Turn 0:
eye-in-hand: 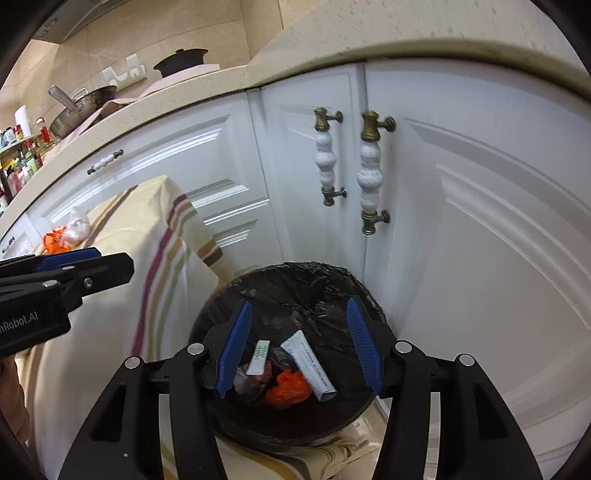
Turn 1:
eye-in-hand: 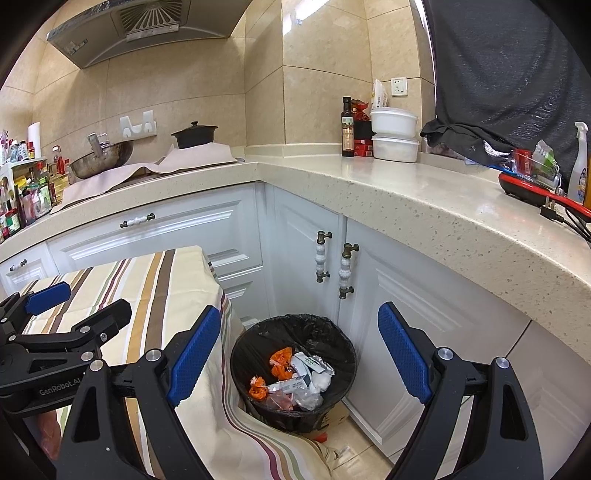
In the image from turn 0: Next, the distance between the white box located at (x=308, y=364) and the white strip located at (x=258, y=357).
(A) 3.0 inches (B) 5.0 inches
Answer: (A)
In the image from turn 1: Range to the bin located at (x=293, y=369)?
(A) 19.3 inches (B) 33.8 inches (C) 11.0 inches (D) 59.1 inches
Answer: (A)
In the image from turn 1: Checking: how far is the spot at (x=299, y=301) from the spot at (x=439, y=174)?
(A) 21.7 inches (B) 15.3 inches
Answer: (A)
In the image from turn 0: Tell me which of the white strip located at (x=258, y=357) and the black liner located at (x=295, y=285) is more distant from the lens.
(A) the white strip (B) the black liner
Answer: (B)
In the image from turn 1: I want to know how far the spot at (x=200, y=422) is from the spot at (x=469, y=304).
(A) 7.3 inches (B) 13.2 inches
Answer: (B)
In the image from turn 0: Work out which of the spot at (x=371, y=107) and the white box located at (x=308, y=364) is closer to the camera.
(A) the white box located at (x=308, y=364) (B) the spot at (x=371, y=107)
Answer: (B)
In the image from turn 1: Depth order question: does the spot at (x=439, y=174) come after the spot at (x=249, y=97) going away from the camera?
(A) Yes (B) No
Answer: (B)
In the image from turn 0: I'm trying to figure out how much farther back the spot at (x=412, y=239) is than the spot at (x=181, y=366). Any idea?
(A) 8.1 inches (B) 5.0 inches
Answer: (B)
